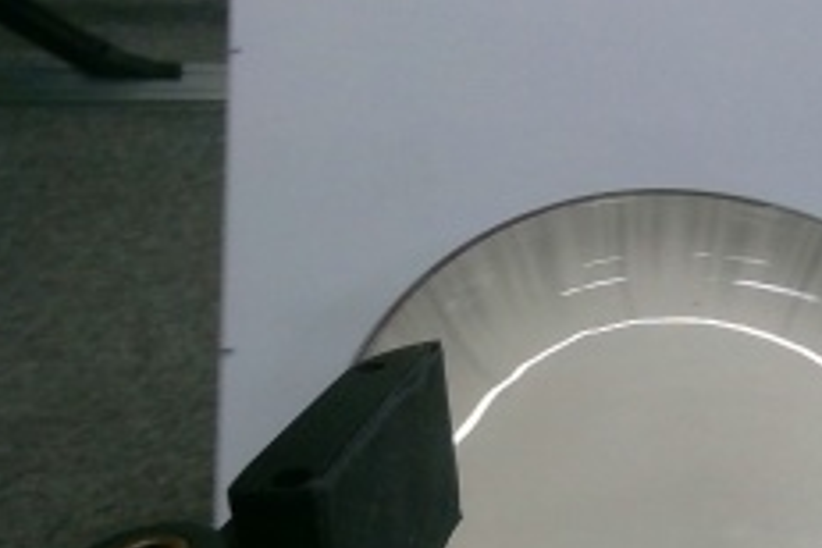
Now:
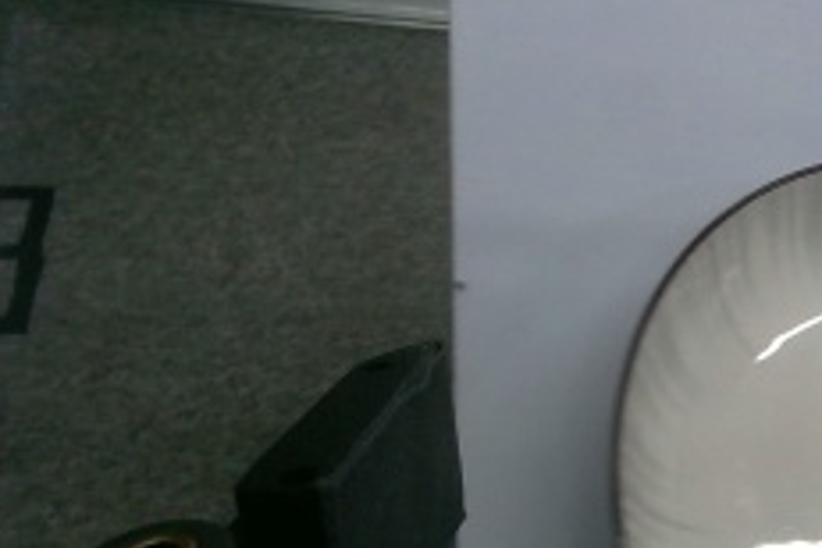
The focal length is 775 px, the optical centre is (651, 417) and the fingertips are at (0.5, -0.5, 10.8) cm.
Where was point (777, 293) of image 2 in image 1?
[516, 326]
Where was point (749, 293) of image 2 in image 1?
[485, 329]
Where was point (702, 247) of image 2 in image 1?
[419, 294]
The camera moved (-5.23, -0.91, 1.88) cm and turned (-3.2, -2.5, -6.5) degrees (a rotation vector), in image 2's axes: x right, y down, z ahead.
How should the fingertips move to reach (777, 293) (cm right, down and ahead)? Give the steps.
In image 1: (516, 326)
Lens distortion: small
Without the rotation = (516, 326) rotated by (3.2, 2.5, 6.5) degrees = (563, 270)
Parallax in x = 563 - 777 = -214 px
Pixels from centre = 563 - 651 = -88 px
Depth = (focal length · move right - pixels from centre · move ahead) / parallax = (775 · (-5.23) - (-88) · 1.88) / (-214) = (-4053.25 - (-165.44)) / (-214) = -3887.81 / (-214) = 18.2 cm
Right of the camera = (x - centre x) · depth / focal length = (777 - 651) · 18.2 / 775 = 3.0 cm
Down from the camera = (y - centre y) · depth / focal length = (293 - 417) · 18.2 / 775 = -2.9 cm
Offset = (right, down, depth) - fingertips = (3.0, -2.9, 18.2) - (0.5, -0.5, 10.8) = (2.5, -2.4, 7.4) cm
Between the fingers? no
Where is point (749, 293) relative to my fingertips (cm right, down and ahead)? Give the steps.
In image 1: (485, 329)
Lens distortion: small
Without the rotation = (485, 329) rotated by (3.2, 2.5, 6.5) degrees = (532, 269)
Parallax in x = 532 - 749 = -217 px
Pixels from centre = 532 - 651 = -119 px
Depth = (focal length · move right - pixels from centre · move ahead) / parallax = (775 · (-5.23) - (-119) · 1.88) / (-217) = (-4053.25 - (-223.72)) / (-217) = -3829.53 / (-217) = 17.6 cm
Right of the camera = (x - centre x) · depth / focal length = (749 - 651) · 17.6 / 775 = 2.2 cm
Down from the camera = (y - centre y) · depth / focal length = (293 - 417) · 17.6 / 775 = -2.8 cm
Offset = (right, down, depth) - fingertips = (2.2, -2.8, 17.6) - (0.5, -0.5, 10.8) = (1.7, -2.3, 6.8) cm
Between the fingers? no
